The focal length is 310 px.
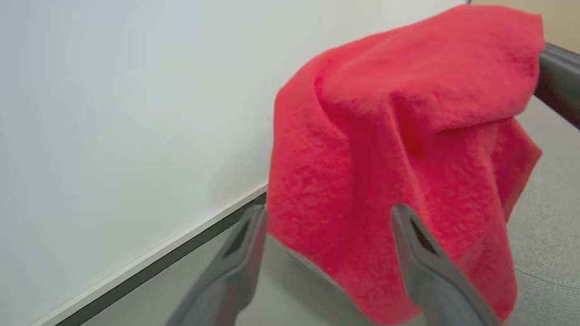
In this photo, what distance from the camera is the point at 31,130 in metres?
0.510

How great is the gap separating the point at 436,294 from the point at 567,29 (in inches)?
62.96

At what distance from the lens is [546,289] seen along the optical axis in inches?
12.25

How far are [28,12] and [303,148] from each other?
20.83 inches

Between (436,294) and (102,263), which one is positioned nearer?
(436,294)

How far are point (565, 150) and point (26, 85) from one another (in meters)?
0.829

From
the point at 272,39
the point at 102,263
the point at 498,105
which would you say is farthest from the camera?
the point at 272,39

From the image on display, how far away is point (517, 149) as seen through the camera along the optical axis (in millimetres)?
141

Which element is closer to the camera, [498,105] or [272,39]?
[498,105]

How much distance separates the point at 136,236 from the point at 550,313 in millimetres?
744

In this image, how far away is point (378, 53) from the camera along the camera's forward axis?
0.460ft

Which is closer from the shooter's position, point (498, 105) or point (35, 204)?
point (498, 105)

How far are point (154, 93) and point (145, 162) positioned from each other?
14.0 cm

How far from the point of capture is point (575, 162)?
419mm

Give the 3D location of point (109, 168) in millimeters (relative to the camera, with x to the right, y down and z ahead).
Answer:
(-337, 11, 609)

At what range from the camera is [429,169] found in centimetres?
12.9

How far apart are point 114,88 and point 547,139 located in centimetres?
73.5

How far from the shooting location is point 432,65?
0.425 feet

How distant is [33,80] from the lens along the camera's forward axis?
19.39 inches

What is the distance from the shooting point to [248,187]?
0.885 meters

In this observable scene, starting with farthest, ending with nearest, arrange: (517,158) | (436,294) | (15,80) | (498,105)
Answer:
(15,80) > (517,158) > (498,105) > (436,294)

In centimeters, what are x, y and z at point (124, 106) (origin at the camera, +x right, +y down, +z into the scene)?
(-29.6, -10.0, 59.3)

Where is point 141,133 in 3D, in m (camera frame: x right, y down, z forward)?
(-0.285, -0.056, 0.630)
